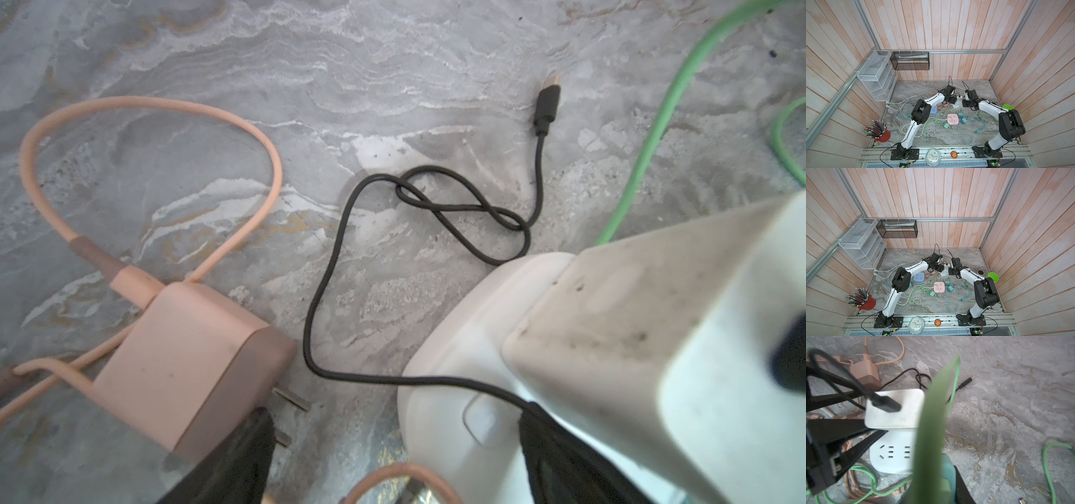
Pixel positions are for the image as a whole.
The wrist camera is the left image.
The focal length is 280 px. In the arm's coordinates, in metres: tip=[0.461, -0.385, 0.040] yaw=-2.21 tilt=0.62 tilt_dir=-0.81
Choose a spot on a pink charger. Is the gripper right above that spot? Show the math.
Pink charger: pixel (187, 363)
Going straight down, the gripper lands at: (385, 393)
Gap right in the image ~ -0.066 m
Gap up in the image ~ 0.018 m
Image right, in the arm's axes = (cos(yaw), sin(yaw)) = (cos(-2.21), sin(-2.21)) = (-0.597, -0.803)
Image up, in the arm's axes = (-sin(yaw), cos(yaw)) = (0.803, -0.597)
Move = gap right * image right + gap up * image up = -0.066 * (-0.597, -0.803) + 0.018 * (0.803, -0.597) = (0.054, 0.042) m
Target = tip + move = (0.461, -0.385) + (0.054, 0.042) = (0.515, -0.343) m
Distance to move = sqrt(0.054**2 + 0.042**2) = 0.068 m
Lined up (within 0.02 m)? 0.068 >= 0.02, so no
